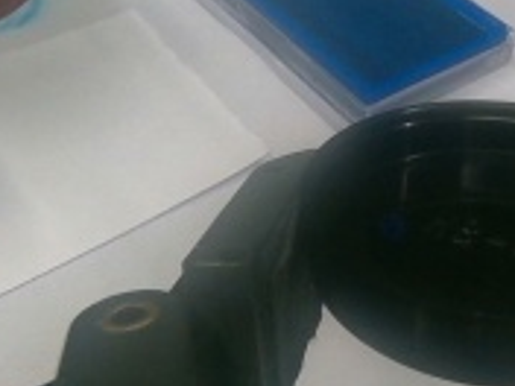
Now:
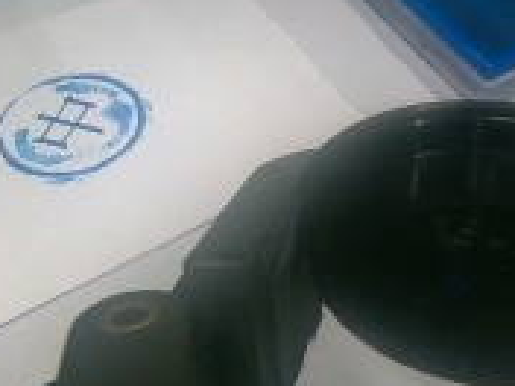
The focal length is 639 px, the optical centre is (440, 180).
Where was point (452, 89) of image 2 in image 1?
[340, 115]
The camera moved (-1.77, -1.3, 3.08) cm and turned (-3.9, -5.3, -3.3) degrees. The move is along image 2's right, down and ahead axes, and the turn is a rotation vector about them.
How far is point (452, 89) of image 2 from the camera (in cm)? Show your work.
Match in image 1: (340, 115)
Lens distortion: small
With the camera's turn undone = (340, 115) rotated by (3.9, 5.3, 3.3) degrees = (404, 68)
Parallax in x = 404 - 452 = -48 px
Pixels from centre = 404 - 440 = -36 px
Depth = (focal length × move right - pixels from centre × move ahead) / parallax = (639 × (-1.77) - (-36) × 3.08) / (-48) = (-1131.03 - (-110.88)) / (-48) = -1020.15 / (-48) = 21.3 cm
